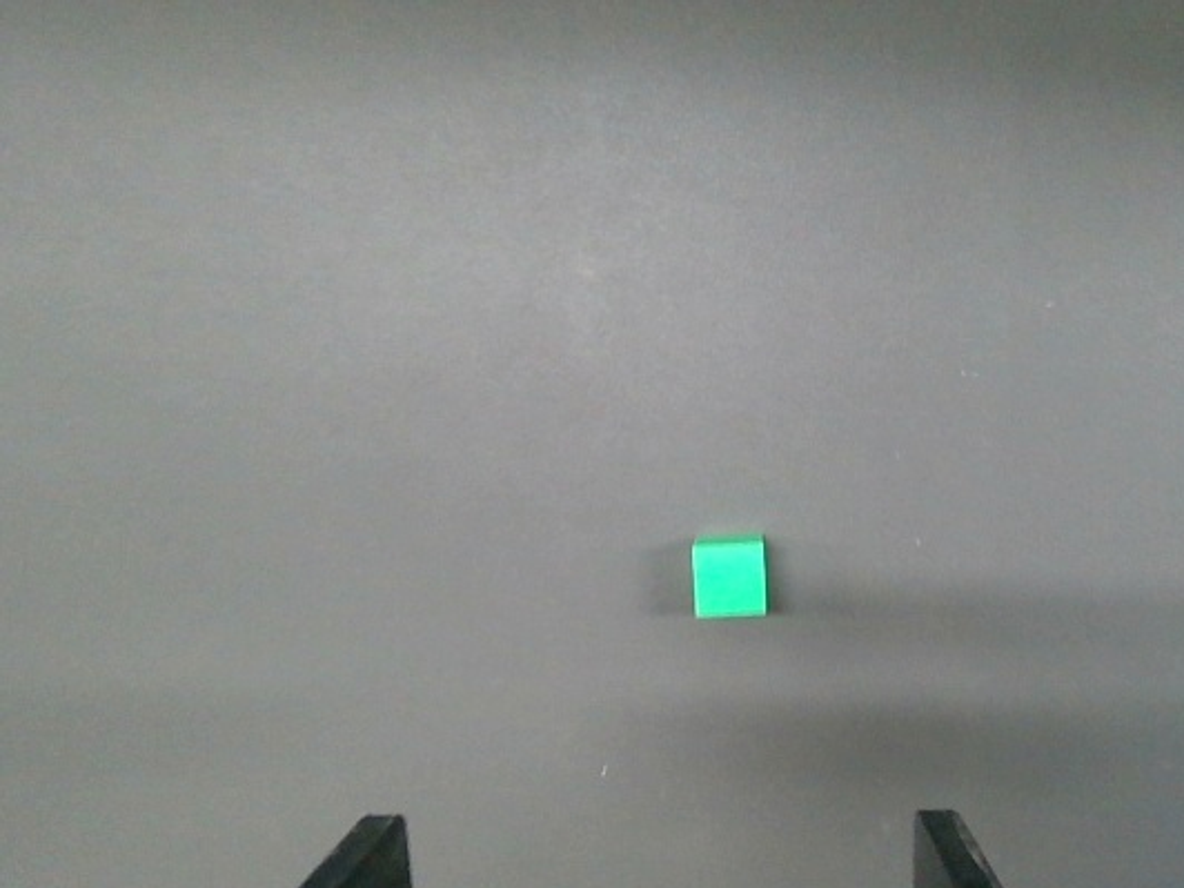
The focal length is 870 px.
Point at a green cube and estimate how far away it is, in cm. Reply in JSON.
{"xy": [728, 566], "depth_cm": 42.9}
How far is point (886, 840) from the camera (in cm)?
47.3
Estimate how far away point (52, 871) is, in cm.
48.7
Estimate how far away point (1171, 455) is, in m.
0.436
